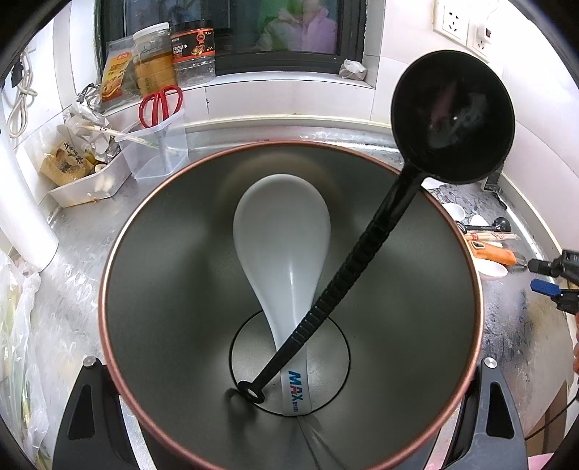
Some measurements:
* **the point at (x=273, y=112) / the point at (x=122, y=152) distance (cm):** 26
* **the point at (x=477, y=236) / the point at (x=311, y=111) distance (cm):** 33
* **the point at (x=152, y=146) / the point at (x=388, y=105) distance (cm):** 41
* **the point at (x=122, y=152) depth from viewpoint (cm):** 25
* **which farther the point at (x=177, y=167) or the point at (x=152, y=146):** point at (x=177, y=167)
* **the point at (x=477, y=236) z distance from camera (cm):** 21
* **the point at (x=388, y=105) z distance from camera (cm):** 32
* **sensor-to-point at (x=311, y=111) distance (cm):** 34
